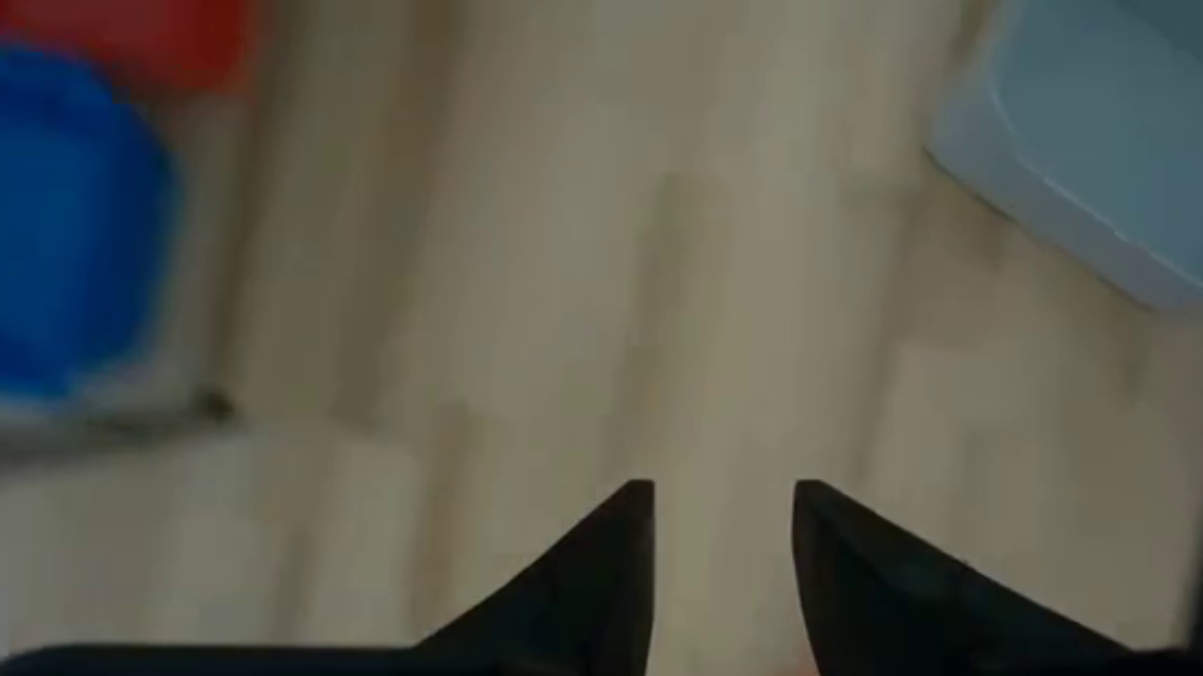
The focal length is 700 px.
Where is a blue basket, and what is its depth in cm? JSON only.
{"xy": [33, 143], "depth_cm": 29.0}
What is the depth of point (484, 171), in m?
0.344
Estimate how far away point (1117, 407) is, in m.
0.382
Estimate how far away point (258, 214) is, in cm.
33.4
